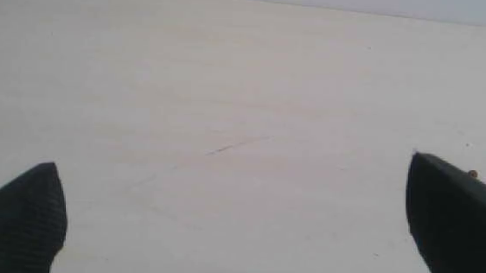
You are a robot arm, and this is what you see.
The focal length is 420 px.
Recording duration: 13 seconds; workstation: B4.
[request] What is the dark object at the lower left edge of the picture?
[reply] A gripper finger
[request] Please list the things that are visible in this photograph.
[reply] The photograph shows a pale surface with a faint dark scratch, two dark gripper fingers, and a small brown object at the right edge.
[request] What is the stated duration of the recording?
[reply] The stated duration of the recording is 13 seconds.
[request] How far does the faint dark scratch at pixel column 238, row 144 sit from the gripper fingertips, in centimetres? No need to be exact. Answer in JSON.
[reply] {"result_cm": 29}
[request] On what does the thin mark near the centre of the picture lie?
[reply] The thin mark lies on a pale, flat surface.
